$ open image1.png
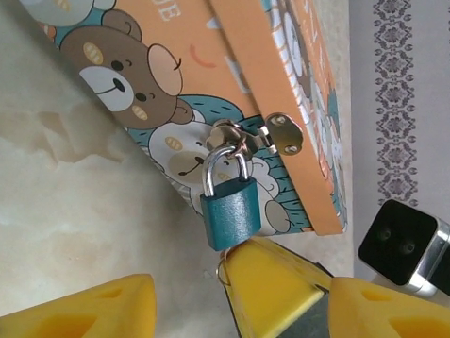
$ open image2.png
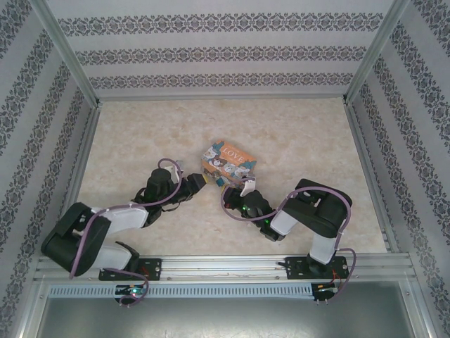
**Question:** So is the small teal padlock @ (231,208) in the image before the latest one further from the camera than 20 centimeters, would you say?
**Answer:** No.

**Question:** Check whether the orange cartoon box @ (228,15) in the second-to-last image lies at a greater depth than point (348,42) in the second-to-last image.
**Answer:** No.

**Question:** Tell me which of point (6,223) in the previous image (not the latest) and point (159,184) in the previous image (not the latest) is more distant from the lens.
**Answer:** Point (159,184) in the previous image (not the latest).

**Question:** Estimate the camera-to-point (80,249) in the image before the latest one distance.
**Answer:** 16.2 centimeters.

